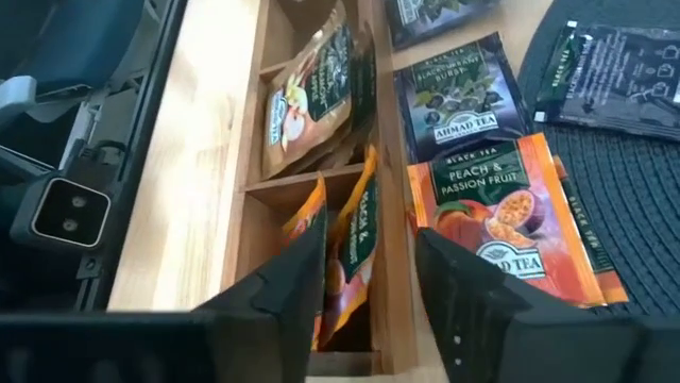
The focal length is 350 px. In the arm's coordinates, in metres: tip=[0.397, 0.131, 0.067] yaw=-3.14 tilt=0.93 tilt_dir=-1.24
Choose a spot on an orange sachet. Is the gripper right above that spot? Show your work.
Orange sachet: at (505, 217)
Where the gripper would land: (380, 257)
Error right in the image ≈ 0.044 m
Error up in the image ≈ 0.028 m
Image right, in the arm's axes = (cos(yaw), sin(yaw)) = (cos(-3.14), sin(-3.14)) = (-1.000, -0.002)
Image up, in the arm's axes = (-sin(yaw), cos(yaw)) = (0.002, -1.000)
Move = error right × image right + error up × image up = 0.044 × (-1.000, -0.002) + 0.028 × (0.002, -1.000) = (-0.044, -0.028) m
Target = tip + move = (0.397, 0.131) + (-0.044, -0.028) = (0.353, 0.103) m
Length of the move = √((-0.044)² + (-0.028)²) = 0.052 m
Lined up (within 0.02 m)? 0.052 ≥ 0.02, so no
